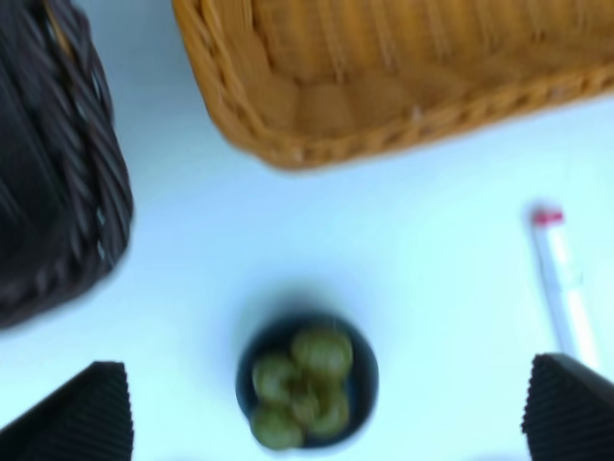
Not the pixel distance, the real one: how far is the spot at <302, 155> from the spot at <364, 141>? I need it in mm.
22mm
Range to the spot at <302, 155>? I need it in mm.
194mm
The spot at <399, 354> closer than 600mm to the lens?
yes
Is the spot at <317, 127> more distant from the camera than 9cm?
yes
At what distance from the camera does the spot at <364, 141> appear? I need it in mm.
200mm
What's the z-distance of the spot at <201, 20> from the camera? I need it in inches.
7.1in
